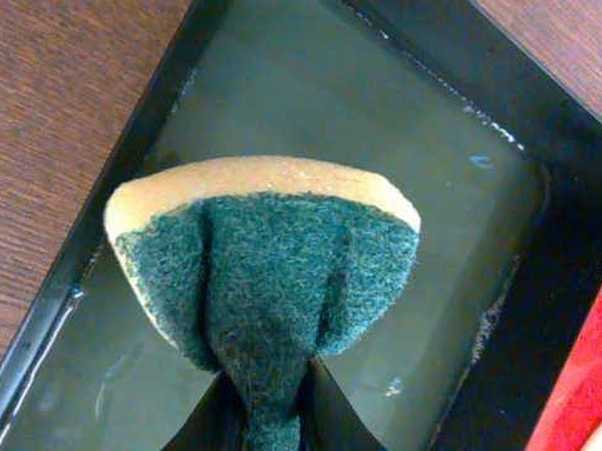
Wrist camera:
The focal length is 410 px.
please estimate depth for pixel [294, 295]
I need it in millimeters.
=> approximately 76 mm
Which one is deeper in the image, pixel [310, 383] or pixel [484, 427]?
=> pixel [484, 427]
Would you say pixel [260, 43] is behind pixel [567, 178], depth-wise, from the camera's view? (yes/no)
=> no
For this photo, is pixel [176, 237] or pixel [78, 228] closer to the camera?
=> pixel [176, 237]
